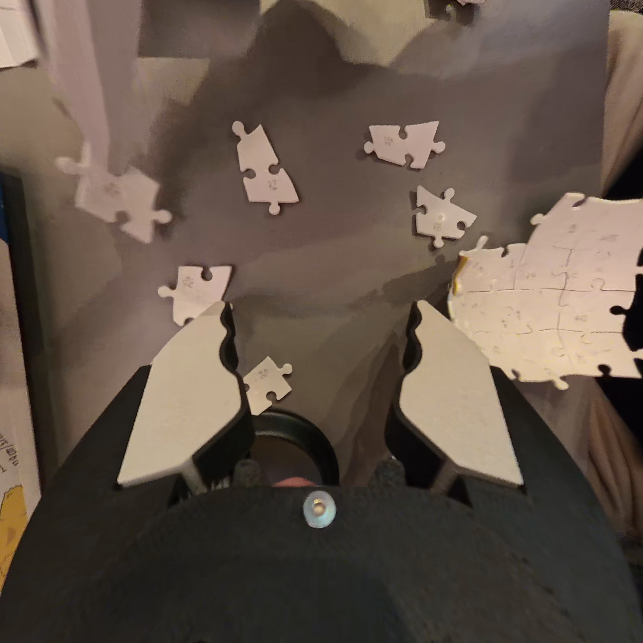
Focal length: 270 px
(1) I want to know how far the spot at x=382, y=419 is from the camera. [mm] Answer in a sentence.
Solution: The spot at x=382, y=419 sits about 165 mm away.
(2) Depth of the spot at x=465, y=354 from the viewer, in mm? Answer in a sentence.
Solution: I'd estimate 90 mm.
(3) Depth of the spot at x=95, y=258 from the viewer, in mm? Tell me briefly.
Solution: 133 mm or so.
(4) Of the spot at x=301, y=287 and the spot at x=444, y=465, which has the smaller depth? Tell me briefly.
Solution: The spot at x=444, y=465, it seems.
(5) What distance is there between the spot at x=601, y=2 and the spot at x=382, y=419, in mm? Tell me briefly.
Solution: Estimated: 293 mm.
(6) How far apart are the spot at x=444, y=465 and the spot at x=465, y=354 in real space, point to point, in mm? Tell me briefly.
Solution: About 42 mm, straight-line.
